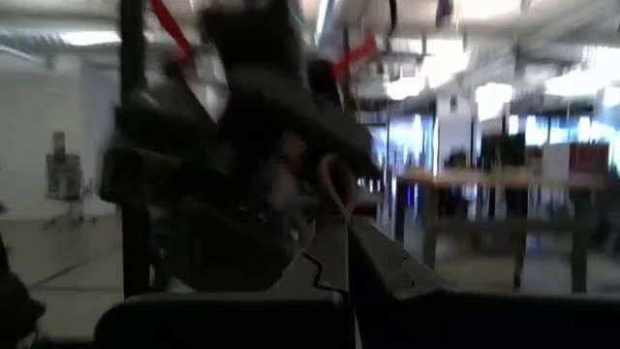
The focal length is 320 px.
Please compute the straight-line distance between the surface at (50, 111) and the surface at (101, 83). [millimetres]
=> roughly 697 millimetres
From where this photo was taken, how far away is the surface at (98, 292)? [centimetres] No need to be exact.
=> roughly 241 centimetres
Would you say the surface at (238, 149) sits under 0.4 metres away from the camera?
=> yes
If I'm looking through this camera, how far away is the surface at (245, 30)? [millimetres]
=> roughly 178 millimetres
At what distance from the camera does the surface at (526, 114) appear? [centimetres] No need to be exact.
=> roughly 428 centimetres
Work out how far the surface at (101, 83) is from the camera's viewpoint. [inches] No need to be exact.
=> roughly 166 inches
